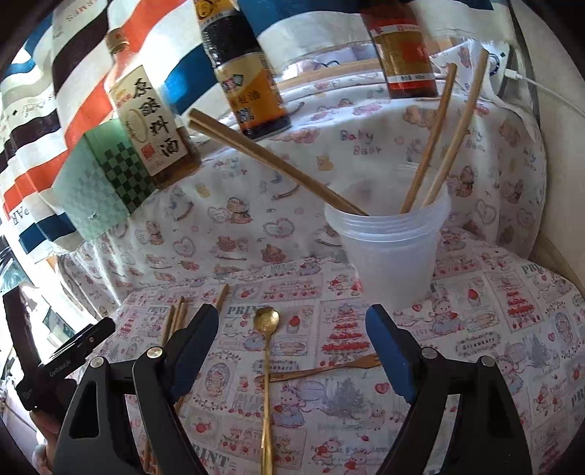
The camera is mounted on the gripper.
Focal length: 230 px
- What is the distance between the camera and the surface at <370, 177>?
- 7.9 in
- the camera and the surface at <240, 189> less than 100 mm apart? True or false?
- False
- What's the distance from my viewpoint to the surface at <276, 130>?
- 8.8 in
